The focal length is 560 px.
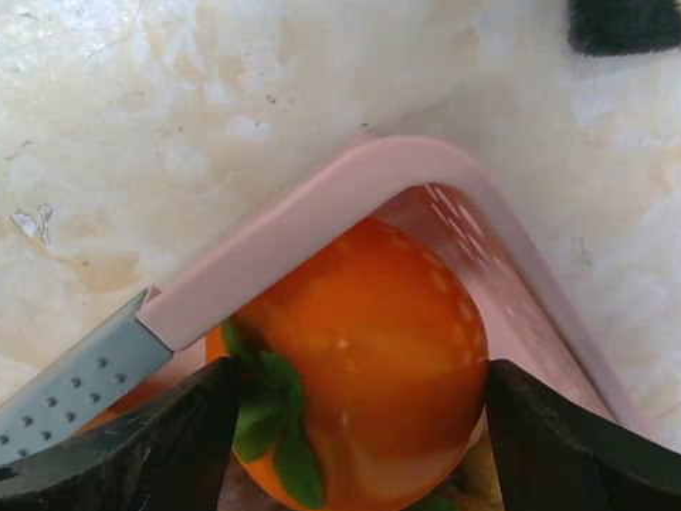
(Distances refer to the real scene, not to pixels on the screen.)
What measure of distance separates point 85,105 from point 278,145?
0.055m

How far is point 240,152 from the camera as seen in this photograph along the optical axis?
0.173m

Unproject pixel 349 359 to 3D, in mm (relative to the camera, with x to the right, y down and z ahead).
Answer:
(2, 22, 119)

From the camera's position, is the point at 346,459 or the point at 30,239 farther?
the point at 30,239

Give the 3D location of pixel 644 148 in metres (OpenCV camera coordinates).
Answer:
(0.104, -0.037, 0.184)

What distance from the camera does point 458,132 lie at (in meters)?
0.176

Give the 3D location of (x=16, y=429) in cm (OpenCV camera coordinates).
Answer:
(-6.2, 3.3, 10.7)

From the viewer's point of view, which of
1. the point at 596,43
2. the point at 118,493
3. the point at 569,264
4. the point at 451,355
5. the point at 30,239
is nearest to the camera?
the point at 118,493

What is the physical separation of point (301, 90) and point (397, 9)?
0.118 ft

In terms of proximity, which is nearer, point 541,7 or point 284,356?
point 284,356

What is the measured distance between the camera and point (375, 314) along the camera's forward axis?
120 mm

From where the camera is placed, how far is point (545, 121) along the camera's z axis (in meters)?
0.178

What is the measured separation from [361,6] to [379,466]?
0.124 m

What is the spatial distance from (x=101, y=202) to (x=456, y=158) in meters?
0.120

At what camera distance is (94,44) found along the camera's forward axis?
15.8cm

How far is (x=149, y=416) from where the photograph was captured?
0.097 metres

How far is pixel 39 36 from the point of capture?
157mm

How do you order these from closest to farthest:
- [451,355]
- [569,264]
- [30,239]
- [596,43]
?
[451,355], [596,43], [30,239], [569,264]

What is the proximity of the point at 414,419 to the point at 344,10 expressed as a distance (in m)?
0.114

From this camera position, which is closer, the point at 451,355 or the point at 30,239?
the point at 451,355

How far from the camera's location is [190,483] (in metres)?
0.104

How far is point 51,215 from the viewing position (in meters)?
0.174

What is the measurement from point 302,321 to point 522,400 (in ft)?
0.160
